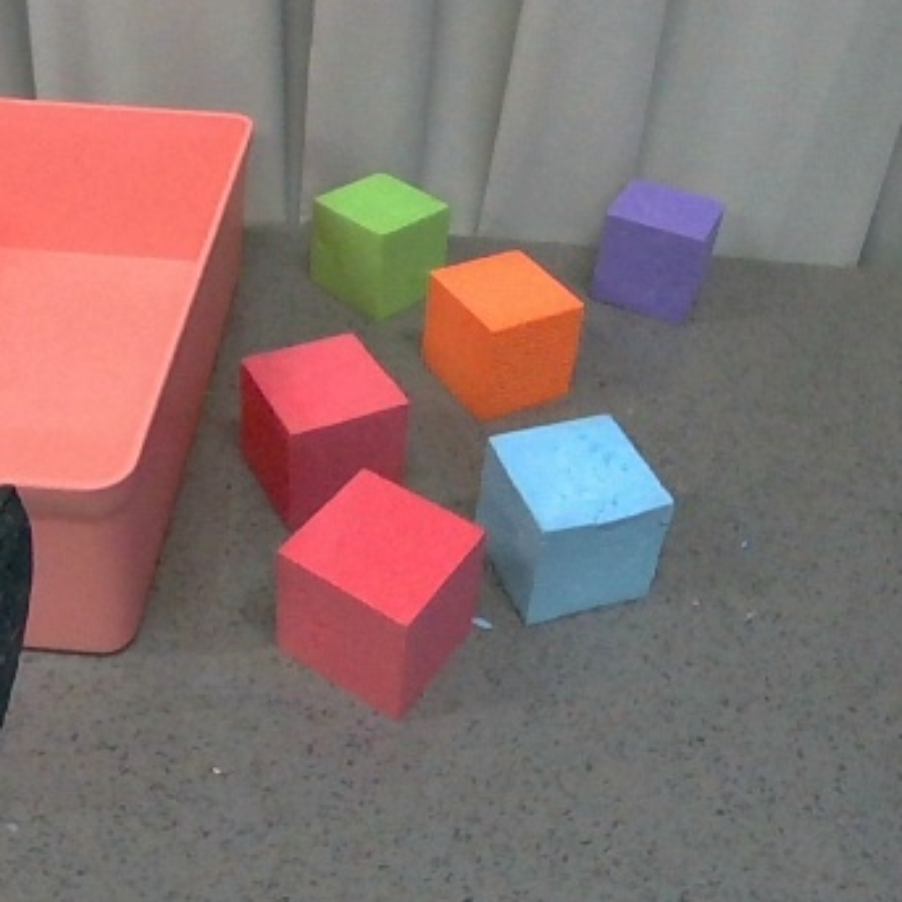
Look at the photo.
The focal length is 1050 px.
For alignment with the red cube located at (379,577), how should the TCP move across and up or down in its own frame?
left: 0.3 centimeters, down: 20.3 centimeters
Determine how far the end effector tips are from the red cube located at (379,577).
29.6 centimeters
